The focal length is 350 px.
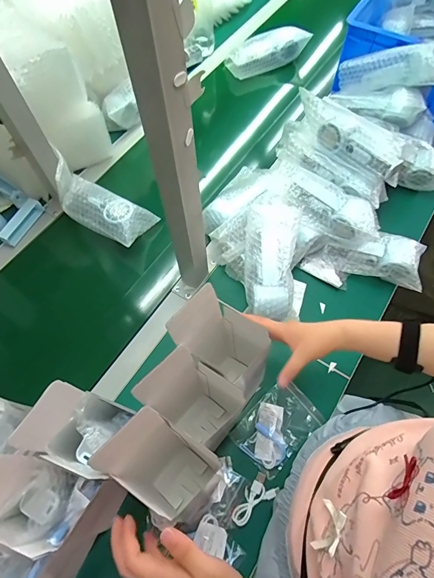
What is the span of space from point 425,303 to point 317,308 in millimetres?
817

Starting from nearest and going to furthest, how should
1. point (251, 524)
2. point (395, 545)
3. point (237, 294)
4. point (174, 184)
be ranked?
point (395, 545)
point (174, 184)
point (251, 524)
point (237, 294)

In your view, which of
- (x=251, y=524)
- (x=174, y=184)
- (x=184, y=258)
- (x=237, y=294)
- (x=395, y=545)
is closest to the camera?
(x=395, y=545)

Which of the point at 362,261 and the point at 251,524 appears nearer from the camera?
the point at 251,524

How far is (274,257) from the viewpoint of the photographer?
573mm

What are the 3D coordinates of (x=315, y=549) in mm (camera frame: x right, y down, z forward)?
(86, 229, 308)

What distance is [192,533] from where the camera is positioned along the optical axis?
48.0 centimetres

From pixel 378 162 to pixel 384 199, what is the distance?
0.312 feet

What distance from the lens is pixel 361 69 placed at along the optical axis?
72.5 cm

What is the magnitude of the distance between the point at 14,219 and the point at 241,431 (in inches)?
23.03

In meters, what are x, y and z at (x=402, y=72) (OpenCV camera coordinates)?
(0.360, -0.420, 0.682)

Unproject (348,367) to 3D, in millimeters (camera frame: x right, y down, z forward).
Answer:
(213, 127, 571)

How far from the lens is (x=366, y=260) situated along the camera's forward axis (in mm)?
628

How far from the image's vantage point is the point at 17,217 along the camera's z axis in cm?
69.6

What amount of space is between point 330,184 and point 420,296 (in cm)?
78.7

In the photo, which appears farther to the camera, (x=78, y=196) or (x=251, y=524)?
(x=78, y=196)

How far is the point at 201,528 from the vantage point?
0.47 metres

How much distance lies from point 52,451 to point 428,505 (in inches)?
12.97

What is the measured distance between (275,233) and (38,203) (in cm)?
48.4

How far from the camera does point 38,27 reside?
0.61 metres

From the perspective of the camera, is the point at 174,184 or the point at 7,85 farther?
the point at 7,85

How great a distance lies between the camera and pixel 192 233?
0.50m

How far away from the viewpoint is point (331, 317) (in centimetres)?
61.7
